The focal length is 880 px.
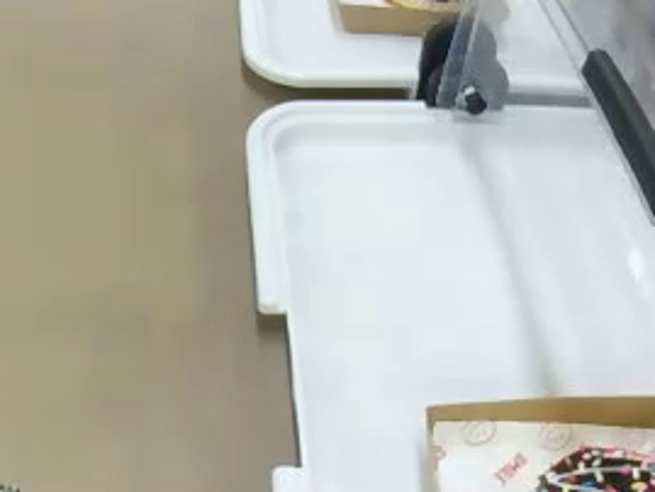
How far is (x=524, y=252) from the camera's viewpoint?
548 millimetres

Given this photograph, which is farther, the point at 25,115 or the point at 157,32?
the point at 157,32

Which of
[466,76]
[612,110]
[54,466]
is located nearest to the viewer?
[612,110]

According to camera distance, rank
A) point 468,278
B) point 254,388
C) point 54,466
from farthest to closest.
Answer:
point 468,278
point 254,388
point 54,466

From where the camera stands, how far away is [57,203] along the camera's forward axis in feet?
1.818

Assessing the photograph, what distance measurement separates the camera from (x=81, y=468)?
0.429 m

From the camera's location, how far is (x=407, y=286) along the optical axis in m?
0.522

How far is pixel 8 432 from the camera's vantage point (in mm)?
438

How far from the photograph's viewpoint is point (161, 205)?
560mm

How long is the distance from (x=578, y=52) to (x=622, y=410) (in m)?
0.189

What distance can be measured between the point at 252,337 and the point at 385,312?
0.078 metres

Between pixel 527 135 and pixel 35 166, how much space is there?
13.66 inches

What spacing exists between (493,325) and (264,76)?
0.816 ft

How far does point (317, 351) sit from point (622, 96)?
8.82 inches

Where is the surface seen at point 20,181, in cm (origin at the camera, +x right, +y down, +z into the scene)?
(-20.5, -4.4, 56.5)

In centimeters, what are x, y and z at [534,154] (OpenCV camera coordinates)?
(14.8, -6.5, 61.4)

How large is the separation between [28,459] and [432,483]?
209mm

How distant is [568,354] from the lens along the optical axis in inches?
19.61

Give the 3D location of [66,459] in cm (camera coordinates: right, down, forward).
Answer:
(-13.3, 11.1, 43.2)

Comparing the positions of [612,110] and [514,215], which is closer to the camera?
[612,110]

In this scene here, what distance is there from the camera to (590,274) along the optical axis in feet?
1.772

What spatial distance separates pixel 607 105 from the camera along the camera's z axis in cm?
34.7

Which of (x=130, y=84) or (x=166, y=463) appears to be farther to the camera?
(x=130, y=84)
